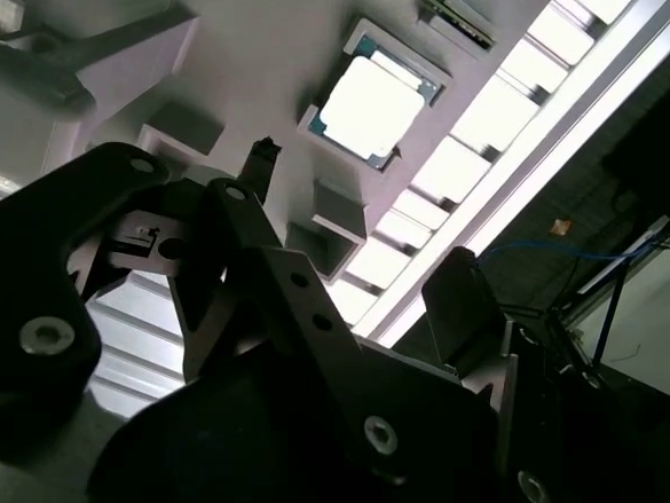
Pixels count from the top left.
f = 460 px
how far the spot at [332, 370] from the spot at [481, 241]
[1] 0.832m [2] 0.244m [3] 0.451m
[2]
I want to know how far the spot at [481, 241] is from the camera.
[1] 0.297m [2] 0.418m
[1]
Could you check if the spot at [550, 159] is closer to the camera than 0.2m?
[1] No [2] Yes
[1]
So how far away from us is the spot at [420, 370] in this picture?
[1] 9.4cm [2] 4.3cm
[1]
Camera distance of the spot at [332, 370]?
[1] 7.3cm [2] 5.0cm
[1]
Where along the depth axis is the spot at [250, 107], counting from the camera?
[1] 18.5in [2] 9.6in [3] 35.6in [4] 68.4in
[2]
